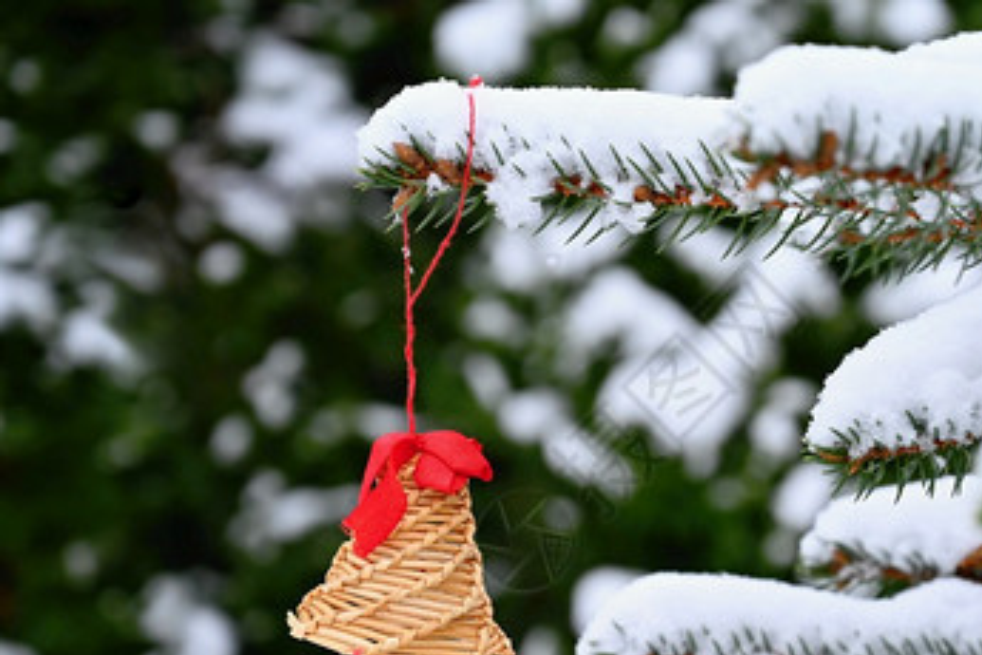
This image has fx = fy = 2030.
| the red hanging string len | 110 mm |
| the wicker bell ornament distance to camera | 623 mm |
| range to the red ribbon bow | 625 mm |
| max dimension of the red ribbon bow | 47 mm |
